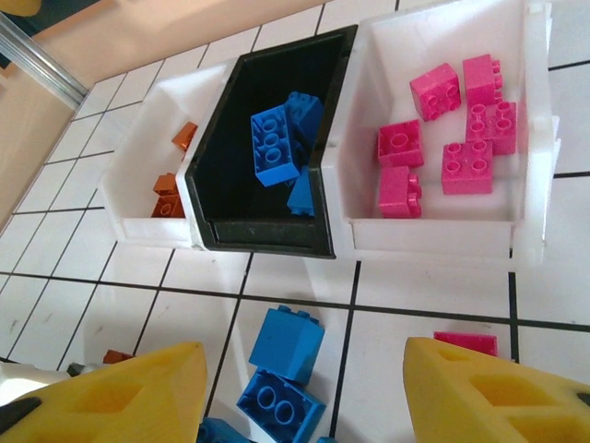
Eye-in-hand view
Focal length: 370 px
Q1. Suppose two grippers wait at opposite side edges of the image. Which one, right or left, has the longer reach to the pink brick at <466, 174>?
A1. left

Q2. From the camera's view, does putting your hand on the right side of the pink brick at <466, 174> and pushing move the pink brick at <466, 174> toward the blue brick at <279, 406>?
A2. yes

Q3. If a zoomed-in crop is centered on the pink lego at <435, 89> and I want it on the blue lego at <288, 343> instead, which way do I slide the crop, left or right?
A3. left

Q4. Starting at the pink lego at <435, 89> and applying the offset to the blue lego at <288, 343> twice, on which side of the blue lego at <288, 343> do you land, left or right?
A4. left

